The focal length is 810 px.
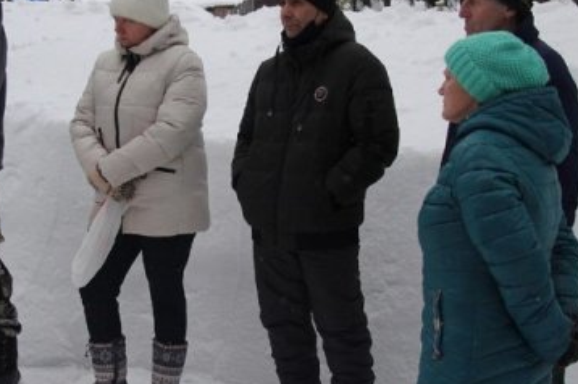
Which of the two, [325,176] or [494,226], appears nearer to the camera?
[494,226]

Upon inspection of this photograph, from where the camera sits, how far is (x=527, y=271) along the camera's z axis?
2142mm

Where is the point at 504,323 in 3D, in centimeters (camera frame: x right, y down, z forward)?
(58, 36, 222)

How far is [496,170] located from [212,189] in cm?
252

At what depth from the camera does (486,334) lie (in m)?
2.22

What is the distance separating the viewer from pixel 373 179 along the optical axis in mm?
3286

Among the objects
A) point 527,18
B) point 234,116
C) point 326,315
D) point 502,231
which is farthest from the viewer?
point 234,116

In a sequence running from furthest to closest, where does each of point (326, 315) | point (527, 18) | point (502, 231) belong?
point (326, 315) → point (527, 18) → point (502, 231)

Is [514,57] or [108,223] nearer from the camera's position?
[514,57]

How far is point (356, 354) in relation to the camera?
342cm

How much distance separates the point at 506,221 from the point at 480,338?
1.11 ft

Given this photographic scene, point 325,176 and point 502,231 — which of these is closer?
point 502,231

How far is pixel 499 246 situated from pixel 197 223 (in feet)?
6.08

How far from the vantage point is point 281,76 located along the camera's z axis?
349 cm

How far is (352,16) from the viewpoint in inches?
293

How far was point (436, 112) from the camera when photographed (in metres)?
4.73

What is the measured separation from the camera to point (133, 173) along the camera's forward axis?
11.6 ft

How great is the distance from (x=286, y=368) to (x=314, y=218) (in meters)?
0.75

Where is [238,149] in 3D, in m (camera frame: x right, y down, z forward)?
(-0.23, -0.19, 3.65)

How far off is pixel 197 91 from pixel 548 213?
73.1 inches

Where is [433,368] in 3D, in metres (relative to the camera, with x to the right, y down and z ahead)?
(0.41, 0.50, 2.32)

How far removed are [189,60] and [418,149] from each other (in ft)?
4.04

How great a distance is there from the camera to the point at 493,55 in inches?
89.4
